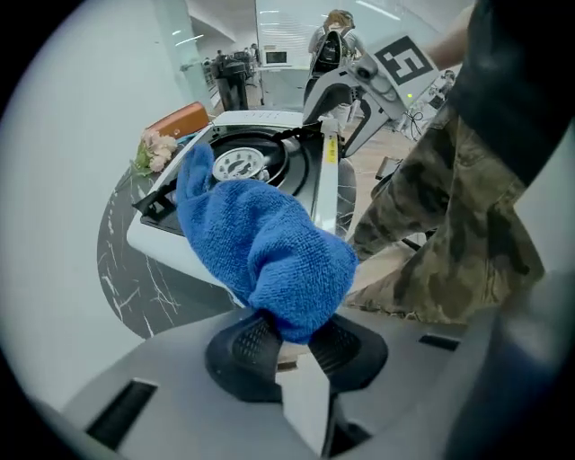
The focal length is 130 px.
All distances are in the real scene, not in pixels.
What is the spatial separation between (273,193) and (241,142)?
15.6 cm

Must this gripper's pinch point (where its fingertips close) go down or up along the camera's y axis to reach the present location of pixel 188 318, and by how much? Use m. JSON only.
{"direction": "down", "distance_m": 0.076}

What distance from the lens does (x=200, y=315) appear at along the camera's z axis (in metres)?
0.158

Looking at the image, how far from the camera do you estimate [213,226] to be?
0.267ft

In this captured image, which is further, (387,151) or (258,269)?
(387,151)

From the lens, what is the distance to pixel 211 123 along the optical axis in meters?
0.210

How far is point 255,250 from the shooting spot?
7.8 cm

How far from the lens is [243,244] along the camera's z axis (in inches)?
3.32

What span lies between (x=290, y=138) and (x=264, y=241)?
0.177 m

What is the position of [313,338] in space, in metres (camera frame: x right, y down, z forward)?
(0.016, 0.078, 0.084)

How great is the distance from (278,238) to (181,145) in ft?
1.663

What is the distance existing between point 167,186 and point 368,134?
267 millimetres

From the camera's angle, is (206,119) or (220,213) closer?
(220,213)

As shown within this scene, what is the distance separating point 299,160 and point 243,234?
0.128 m

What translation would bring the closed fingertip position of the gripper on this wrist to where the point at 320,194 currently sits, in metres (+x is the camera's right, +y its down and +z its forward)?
(0.023, -0.093, 0.029)

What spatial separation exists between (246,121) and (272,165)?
14.1 centimetres

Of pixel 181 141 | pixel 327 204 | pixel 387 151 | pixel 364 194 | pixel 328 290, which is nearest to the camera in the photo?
pixel 328 290

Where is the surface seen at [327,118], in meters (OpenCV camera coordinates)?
(0.074, -0.229, 0.222)

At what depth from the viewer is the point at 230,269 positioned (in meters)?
0.085

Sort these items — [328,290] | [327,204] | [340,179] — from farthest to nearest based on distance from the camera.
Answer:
1. [340,179]
2. [327,204]
3. [328,290]

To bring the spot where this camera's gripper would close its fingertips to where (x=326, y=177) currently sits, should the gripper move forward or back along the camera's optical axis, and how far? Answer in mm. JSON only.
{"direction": "forward", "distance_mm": 40}

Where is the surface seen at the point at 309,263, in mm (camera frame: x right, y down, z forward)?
(10, 16, 68)

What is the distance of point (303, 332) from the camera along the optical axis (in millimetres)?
73

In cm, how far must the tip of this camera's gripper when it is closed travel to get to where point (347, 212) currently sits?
17.5

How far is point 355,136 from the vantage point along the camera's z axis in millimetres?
165

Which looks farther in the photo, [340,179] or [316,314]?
[340,179]

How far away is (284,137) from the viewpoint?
0.165 meters
